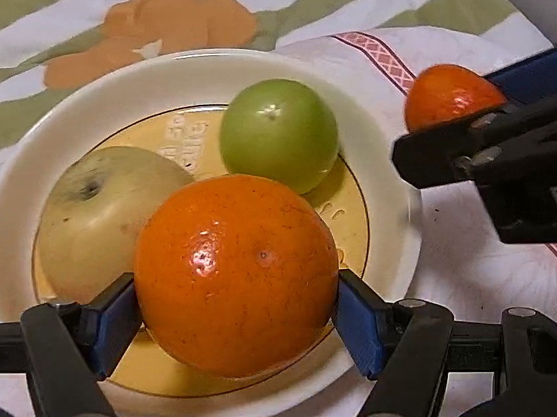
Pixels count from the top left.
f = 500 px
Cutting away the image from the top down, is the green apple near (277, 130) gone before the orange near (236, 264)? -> Yes.
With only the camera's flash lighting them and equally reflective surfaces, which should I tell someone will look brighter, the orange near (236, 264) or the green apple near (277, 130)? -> The orange.
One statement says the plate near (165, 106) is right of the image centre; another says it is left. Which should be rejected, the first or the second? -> The first.
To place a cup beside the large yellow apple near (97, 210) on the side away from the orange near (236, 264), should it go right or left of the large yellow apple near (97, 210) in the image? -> Left.
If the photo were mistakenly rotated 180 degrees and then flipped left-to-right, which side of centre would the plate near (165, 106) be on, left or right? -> Left.
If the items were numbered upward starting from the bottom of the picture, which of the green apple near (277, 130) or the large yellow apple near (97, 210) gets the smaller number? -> The large yellow apple.
